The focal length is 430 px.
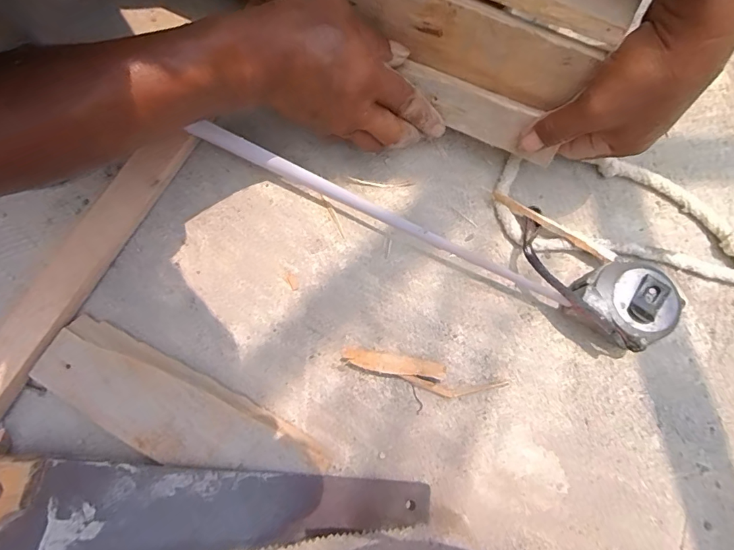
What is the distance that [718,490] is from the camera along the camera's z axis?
0.985ft

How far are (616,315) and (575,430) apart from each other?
0.09 meters

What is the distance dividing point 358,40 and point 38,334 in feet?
1.02

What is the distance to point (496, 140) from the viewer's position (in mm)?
335

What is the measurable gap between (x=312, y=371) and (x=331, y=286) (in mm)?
68

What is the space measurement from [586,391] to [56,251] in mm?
432

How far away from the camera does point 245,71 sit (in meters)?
0.27

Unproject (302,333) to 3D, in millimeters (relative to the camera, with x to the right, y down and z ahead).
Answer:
(-50, 46, 330)

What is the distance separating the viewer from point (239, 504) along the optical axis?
11.14 inches

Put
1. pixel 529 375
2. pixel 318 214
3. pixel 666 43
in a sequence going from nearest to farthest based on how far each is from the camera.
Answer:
1. pixel 666 43
2. pixel 529 375
3. pixel 318 214

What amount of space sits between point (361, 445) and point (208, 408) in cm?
11.4

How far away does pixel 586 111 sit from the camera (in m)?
0.27

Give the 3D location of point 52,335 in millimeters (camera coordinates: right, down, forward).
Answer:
(-236, 45, 318)

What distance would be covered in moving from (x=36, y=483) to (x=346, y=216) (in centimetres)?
28.3

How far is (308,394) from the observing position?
0.32 m

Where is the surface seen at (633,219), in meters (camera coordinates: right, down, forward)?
(0.223, -0.047, 0.356)

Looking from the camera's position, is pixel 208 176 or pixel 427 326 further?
pixel 208 176

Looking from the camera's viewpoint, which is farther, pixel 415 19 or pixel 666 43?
pixel 415 19

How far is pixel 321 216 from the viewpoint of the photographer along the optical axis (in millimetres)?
357

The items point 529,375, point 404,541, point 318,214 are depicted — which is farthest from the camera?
point 318,214

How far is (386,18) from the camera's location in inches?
12.11

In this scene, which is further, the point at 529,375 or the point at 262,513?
the point at 529,375

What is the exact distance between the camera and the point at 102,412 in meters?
0.30
